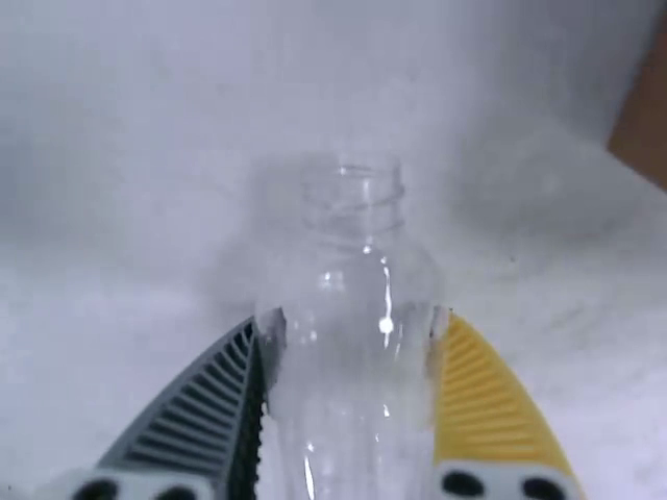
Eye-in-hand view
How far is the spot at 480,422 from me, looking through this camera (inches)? 4.2
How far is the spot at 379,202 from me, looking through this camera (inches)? 4.6
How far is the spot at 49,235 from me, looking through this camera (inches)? 4.5
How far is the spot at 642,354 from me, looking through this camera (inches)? 5.2
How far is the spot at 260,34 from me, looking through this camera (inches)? 3.7
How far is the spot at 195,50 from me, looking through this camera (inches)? 3.7
